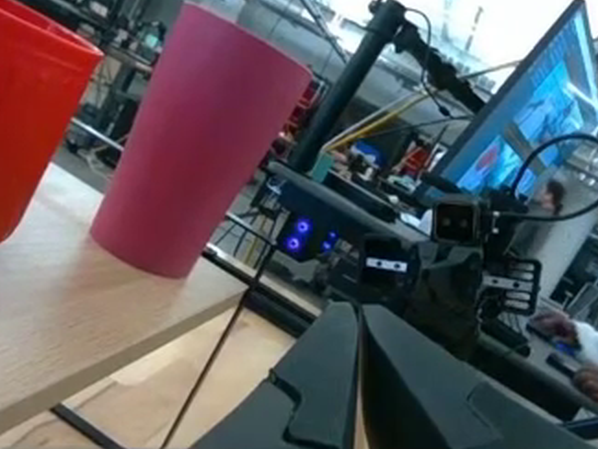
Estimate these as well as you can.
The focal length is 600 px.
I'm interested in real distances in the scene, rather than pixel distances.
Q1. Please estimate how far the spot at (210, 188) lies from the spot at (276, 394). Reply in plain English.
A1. ~23.7 cm

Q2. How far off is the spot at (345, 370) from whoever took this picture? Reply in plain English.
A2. 7.7 cm, roughly.

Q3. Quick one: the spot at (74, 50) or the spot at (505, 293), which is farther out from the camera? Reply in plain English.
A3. The spot at (505, 293) is farther.

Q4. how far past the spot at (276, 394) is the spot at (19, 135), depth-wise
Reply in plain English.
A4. It's 13.8 cm deeper.

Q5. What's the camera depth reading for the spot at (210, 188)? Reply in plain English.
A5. 30.0 cm from the camera.

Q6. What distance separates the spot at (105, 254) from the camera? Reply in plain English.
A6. It's about 31.3 cm away.

